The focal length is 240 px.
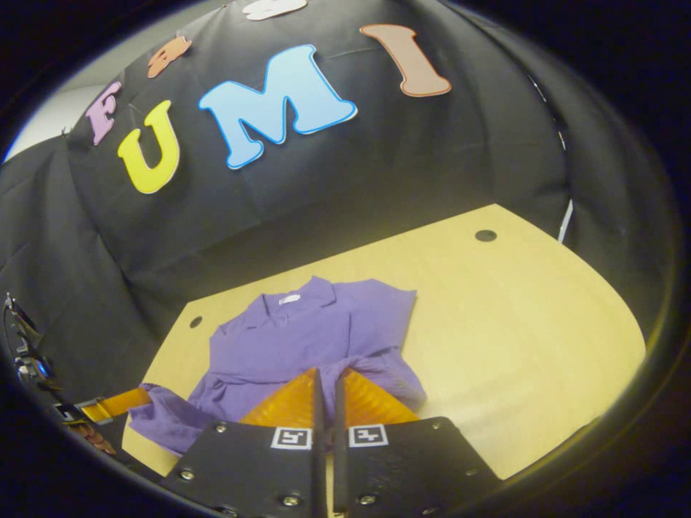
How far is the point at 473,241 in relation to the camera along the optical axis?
48.1cm

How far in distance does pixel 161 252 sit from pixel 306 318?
622mm

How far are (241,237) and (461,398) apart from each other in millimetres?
638

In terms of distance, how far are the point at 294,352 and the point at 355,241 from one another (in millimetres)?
365

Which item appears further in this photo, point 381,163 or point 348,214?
point 348,214

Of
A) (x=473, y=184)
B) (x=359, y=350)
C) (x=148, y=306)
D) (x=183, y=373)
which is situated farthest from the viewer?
(x=148, y=306)

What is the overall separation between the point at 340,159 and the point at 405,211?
0.222 m

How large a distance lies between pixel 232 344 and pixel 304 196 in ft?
1.374

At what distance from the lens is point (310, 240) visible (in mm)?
605

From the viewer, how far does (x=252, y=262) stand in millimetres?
639

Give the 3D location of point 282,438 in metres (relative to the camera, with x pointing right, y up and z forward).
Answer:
(-0.021, -0.074, 0.057)

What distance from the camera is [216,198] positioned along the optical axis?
0.532 m

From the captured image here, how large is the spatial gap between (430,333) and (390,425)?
0.291 m

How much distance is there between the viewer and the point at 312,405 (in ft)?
0.299

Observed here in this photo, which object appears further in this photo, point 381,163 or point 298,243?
point 298,243

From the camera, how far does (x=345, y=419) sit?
0.079m

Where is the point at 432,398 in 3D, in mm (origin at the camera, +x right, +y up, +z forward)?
(117, -202, 232)

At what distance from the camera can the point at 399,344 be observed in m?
0.313

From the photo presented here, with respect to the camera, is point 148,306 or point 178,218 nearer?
point 178,218

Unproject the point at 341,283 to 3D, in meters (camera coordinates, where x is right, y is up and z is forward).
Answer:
(-0.008, -0.059, 0.495)

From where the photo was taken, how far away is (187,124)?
0.412 m

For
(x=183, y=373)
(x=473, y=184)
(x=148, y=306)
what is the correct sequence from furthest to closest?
1. (x=148, y=306)
2. (x=473, y=184)
3. (x=183, y=373)

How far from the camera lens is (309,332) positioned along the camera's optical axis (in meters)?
0.392
